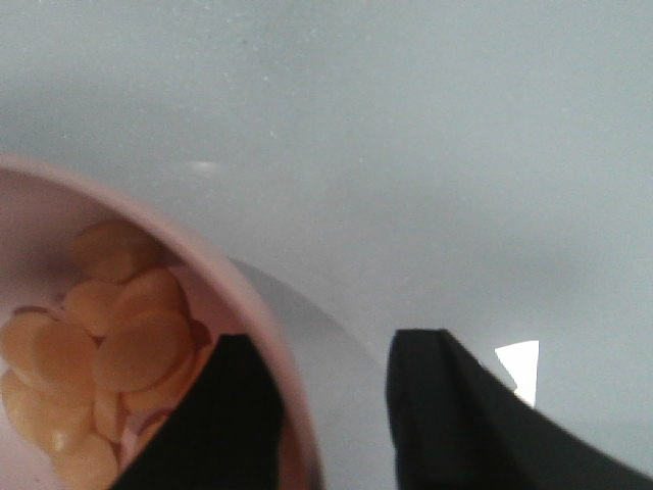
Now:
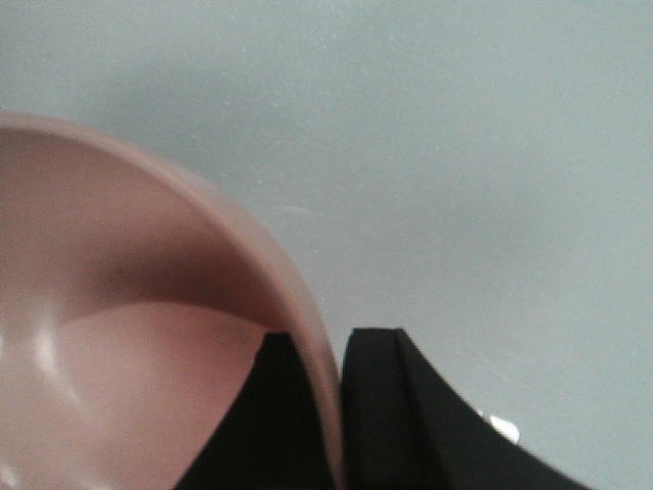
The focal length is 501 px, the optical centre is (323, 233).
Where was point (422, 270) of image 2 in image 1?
[197, 180]
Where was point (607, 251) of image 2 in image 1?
[416, 77]
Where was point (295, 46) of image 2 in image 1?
out of view
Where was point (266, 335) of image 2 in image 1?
on the gripper
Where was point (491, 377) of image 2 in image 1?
[322, 287]
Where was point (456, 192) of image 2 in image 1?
[206, 63]
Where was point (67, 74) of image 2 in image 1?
out of view
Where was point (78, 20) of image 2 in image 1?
out of view
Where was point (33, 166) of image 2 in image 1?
out of view
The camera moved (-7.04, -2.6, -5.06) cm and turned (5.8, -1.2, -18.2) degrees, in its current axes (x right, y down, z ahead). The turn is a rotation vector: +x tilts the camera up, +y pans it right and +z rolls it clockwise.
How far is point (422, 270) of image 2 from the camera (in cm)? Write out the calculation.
Same point in image 1: (197, 180)
Lens distortion: small
Corrected for the turn = (197, 180) rotated by (-5.8, 1.2, 18.2) degrees = (224, 196)
Shift in x = 224 - 422 = -198 px
Pixels from centre = 224 - 323 = -99 px
Depth = (focal length * move right - pixels from centre * move ahead) / shift = (501 * (-7.04) - (-99) * (-5.06)) / (-198) = (-3527.04 - 500.94) / (-198) = -4027.98 / (-198) = 20.3 cm
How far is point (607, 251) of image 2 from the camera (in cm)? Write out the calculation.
Same point in image 1: (416, 77)
Lens distortion: small
Corrected for the turn = (416, 77) rotated by (-5.8, 1.2, 18.2) degrees = (460, 167)
Shift in x = 460 - 607 = -147 px
Pixels from centre = 460 - 323 = 137 px
Depth = (focal length * move right - pixels from centre * move ahead) / shift = (501 * (-7.04) - 137 * (-5.06)) / (-147) = (-3527.04 - (-693.22)) / (-147) = -2833.82 / (-147) = 19.3 cm
